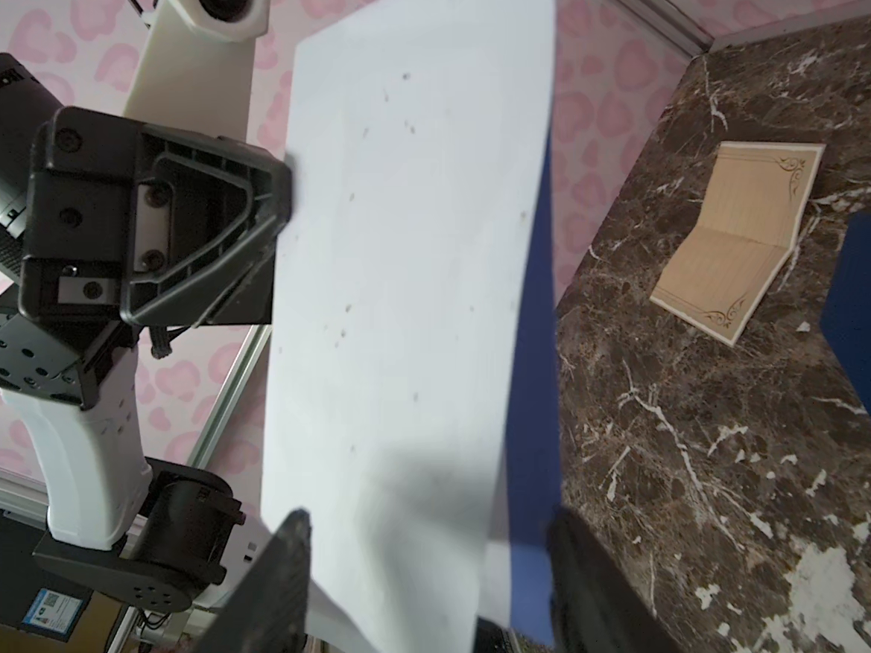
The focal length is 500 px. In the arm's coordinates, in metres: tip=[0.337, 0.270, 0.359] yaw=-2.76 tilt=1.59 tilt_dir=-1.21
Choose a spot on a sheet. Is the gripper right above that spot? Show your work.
Sheet: pixel (413, 230)
Going straight down, the gripper lands: below the image
Offset right in the image ≈ 0.036 m
Offset up in the image ≈ 0.032 m
Image right, in the arm's axes = (cos(yaw), sin(yaw)) = (cos(-2.76), sin(-2.76)) = (-0.928, -0.372)
Image up, in the arm's axes = (-sin(yaw), cos(yaw)) = (0.372, -0.928)
Move = offset right · image right + offset up · image up = 0.036 · (-0.928, -0.372) + 0.032 · (0.372, -0.928) = (-0.022, -0.043) m
New position = tip + move = (0.337, 0.270) + (-0.022, -0.043) = (0.315, 0.227) m
Distance to move = √((-0.022)² + (-0.043)²) = 0.048 m
Lined up (within 0.02 m)? 0.048 ≥ 0.02, so no
